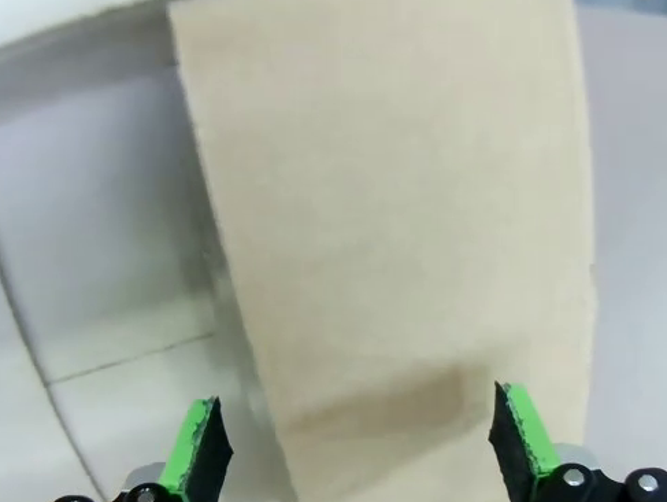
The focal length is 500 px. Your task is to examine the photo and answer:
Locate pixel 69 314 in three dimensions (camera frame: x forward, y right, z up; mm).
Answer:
(207, -122, -27)

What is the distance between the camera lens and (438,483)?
0.493ft

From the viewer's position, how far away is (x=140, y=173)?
0.204 metres

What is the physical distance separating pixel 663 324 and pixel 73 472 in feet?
1.429

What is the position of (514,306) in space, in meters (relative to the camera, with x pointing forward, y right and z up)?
(0.146, 0.056, -0.017)

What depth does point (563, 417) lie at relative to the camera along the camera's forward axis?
169mm

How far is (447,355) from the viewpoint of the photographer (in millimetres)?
141

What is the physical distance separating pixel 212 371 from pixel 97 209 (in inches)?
3.74

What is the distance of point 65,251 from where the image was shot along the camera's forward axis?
20.0 cm

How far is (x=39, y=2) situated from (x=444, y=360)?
14.5 centimetres

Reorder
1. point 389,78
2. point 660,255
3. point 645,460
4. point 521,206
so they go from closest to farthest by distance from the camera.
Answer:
point 389,78 → point 521,206 → point 660,255 → point 645,460

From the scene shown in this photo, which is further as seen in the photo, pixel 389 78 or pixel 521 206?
pixel 521 206

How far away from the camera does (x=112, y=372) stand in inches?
8.60

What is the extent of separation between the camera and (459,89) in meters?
0.122

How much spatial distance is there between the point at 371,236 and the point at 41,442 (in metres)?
0.209

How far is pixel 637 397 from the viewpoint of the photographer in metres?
0.361

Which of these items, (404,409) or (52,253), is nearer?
(404,409)

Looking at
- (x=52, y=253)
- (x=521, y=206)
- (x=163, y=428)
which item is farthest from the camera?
(x=163, y=428)

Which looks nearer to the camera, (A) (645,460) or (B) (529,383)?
(B) (529,383)

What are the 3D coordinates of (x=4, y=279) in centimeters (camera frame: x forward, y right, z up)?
(19.3, -15.0, -1.0)

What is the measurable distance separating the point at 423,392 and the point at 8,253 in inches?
7.27

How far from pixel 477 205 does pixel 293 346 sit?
6.2cm

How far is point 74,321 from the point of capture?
20.8 centimetres
